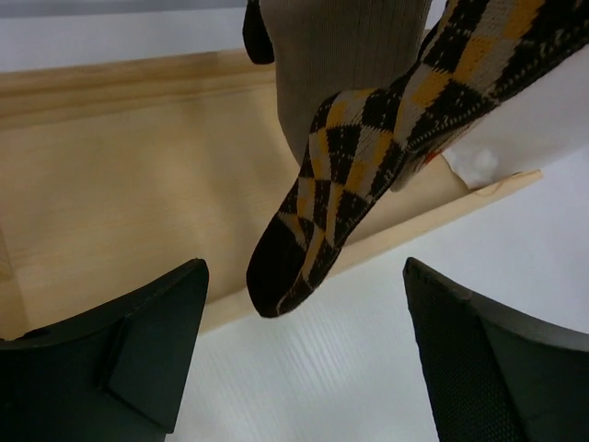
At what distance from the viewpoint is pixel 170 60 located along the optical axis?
32.1cm

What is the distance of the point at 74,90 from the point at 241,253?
19.4cm

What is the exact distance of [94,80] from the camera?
0.296m

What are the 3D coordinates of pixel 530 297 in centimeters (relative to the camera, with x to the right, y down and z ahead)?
(27.4, 9.0, 42.2)

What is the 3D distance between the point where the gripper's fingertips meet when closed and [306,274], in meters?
0.037

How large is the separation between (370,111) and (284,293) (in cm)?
11.1

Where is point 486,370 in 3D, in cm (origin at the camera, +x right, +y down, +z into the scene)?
(4.3, 3.4, 8.1)

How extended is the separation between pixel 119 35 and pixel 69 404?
0.413m

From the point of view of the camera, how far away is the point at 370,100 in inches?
5.37

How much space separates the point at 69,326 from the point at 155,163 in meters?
0.272

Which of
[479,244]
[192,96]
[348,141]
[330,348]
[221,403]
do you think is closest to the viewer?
[348,141]

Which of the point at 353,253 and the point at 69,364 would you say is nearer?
the point at 69,364

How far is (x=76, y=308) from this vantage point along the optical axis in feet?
0.878

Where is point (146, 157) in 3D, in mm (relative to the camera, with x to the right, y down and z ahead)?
(-140, -59, 329)

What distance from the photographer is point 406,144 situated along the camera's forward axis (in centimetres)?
11.7

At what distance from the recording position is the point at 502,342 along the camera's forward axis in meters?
0.074

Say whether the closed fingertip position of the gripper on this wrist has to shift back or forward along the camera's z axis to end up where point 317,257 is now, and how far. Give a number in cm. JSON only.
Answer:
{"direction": "forward", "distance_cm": 2.6}

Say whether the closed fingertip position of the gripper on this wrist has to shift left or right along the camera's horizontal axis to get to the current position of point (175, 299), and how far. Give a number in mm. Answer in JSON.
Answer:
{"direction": "left", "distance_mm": 41}

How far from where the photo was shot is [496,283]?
413 mm

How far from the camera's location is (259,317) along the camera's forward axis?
312 millimetres

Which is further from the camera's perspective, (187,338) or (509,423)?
(187,338)

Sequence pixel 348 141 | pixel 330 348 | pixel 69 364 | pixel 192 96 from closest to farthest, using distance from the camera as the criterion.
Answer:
pixel 69 364, pixel 348 141, pixel 330 348, pixel 192 96

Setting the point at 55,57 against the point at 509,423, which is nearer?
the point at 509,423

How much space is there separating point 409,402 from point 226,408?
0.167 meters

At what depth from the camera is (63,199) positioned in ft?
0.958

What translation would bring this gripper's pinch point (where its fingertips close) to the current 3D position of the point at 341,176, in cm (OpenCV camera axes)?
(1.7, -3.8, 0.2)

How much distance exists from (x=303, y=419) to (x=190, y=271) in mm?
222
